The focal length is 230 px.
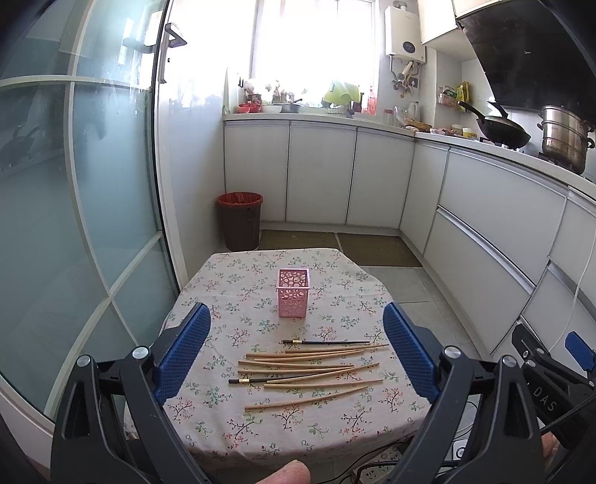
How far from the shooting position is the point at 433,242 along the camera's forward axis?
1.096 m

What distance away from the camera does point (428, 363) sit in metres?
0.068

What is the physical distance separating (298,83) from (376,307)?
184.0 centimetres

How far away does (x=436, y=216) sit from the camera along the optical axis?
3.507ft

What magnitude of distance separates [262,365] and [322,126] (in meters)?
1.254

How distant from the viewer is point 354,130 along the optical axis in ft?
4.034

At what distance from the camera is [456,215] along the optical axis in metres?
0.891

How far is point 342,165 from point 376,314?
101.9 centimetres

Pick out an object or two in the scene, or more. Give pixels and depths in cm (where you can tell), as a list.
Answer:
- window (313, 48)
- pink holder (294, 293): 51.6 cm

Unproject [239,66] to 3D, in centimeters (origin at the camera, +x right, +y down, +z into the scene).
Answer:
(-42.2, -128.0, 124.9)

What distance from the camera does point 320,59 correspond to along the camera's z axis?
149.9 centimetres

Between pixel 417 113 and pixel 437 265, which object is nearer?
pixel 437 265

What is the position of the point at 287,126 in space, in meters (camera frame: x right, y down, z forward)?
(-0.066, -0.687, 1.221)

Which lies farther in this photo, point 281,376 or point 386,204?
point 386,204

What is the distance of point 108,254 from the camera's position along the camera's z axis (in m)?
0.310

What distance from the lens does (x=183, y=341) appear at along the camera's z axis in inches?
3.27

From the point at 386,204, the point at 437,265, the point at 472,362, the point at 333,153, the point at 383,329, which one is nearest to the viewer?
the point at 472,362

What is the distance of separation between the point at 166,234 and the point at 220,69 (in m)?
1.043
